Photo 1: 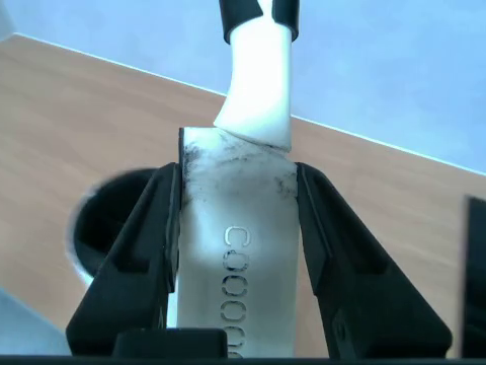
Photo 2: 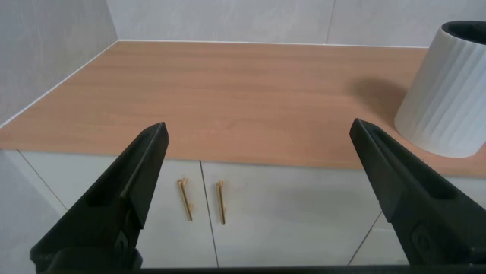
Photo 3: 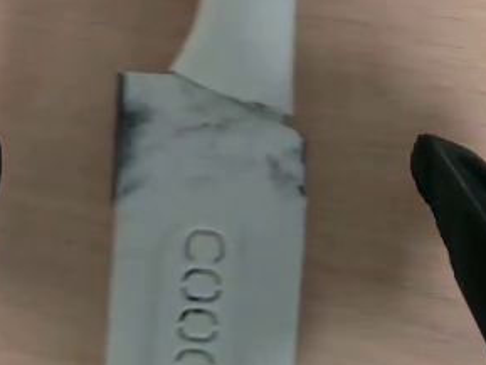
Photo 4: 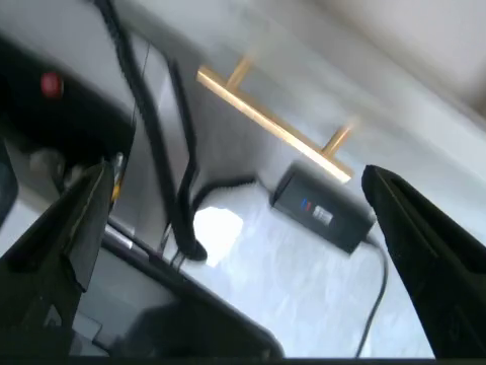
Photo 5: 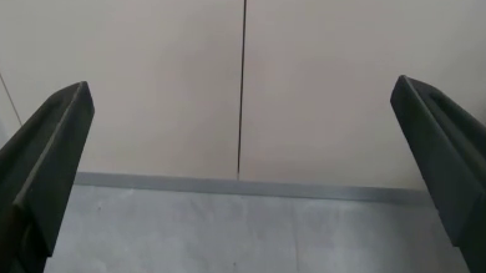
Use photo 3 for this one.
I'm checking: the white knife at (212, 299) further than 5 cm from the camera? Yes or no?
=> yes
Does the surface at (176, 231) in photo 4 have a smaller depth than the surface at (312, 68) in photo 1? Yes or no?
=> yes
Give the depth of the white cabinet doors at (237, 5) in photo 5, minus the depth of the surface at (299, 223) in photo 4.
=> -15.3 cm
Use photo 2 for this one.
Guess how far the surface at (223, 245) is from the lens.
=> about 74.8 cm
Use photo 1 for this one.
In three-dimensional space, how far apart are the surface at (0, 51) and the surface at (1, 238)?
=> about 68.6 cm
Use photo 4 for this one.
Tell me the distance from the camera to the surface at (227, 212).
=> about 70.8 cm
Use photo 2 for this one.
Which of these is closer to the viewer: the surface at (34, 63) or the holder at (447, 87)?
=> the holder at (447, 87)
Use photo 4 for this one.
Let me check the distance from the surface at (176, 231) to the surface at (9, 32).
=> about 36.1 cm
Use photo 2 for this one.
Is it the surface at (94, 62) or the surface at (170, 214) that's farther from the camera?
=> the surface at (94, 62)
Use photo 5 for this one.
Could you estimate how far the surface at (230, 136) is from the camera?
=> about 73.6 cm
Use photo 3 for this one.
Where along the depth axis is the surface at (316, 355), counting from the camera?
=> about 14.5 cm
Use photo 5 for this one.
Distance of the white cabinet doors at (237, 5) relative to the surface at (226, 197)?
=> about 49.6 cm
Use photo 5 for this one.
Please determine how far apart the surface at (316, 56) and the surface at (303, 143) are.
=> about 19.0 cm
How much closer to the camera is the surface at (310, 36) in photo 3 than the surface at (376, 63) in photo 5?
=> 46.8 cm
